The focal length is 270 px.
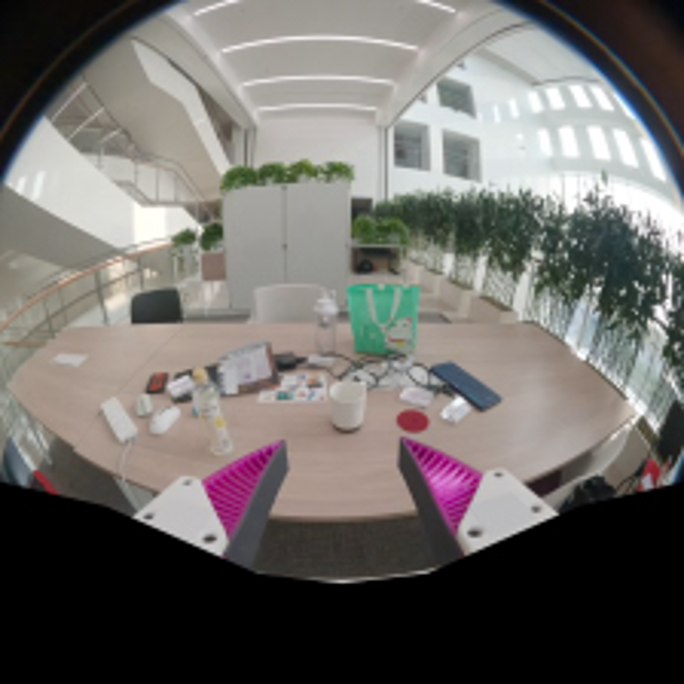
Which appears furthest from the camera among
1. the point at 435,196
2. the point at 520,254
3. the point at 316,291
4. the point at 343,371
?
the point at 435,196

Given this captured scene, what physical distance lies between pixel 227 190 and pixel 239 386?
297.8 centimetres

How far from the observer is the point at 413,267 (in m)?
4.976

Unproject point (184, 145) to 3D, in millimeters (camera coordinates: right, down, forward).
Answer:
(-3833, -4756, 4193)

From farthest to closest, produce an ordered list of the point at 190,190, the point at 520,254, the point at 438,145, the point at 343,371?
the point at 438,145 → the point at 190,190 → the point at 520,254 → the point at 343,371

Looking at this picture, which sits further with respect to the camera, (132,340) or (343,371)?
(132,340)

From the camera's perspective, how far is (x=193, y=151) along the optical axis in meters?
4.623

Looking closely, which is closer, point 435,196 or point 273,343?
point 273,343

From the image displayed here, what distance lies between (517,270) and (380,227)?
5.939ft

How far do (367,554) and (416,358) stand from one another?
106.1 centimetres

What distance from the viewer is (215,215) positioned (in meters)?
6.857

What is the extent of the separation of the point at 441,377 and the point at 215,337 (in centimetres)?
100.2

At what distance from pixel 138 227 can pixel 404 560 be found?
17.546ft

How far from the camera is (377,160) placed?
7317mm

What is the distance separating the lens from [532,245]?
2.301 m

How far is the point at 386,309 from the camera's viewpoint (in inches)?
37.61

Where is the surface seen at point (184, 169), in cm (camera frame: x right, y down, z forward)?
(-388.3, -421.6, 464.0)

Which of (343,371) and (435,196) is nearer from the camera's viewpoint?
(343,371)

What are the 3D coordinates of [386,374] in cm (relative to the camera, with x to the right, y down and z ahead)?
(15.0, 11.4, 89.8)

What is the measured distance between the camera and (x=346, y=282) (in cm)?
326.3

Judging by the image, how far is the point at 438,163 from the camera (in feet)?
23.012

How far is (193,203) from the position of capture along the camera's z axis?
5.556 m

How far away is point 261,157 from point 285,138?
1.034m
